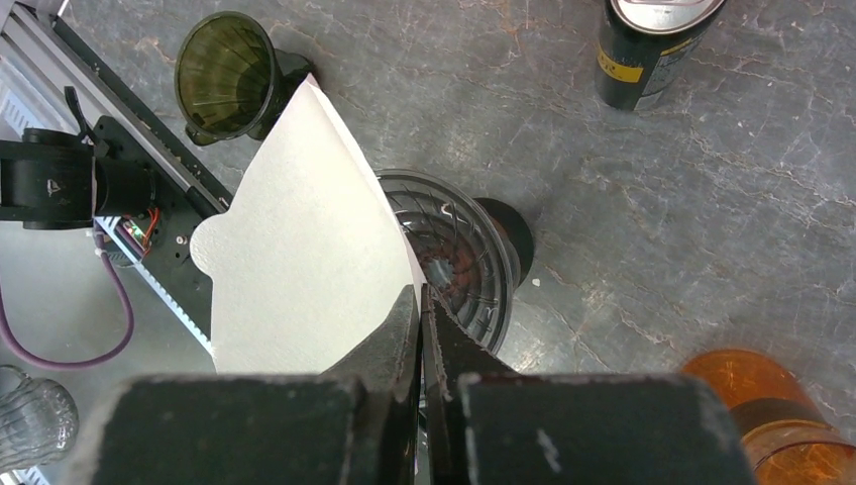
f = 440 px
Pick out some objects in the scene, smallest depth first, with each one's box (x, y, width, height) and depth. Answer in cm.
1. black beverage can: [596, 0, 130, 110], 22.3 cm
2. amber glass jar: [682, 350, 174, 135], 22.7 cm
3. green glass cup: [175, 11, 140, 136], 41.2 cm

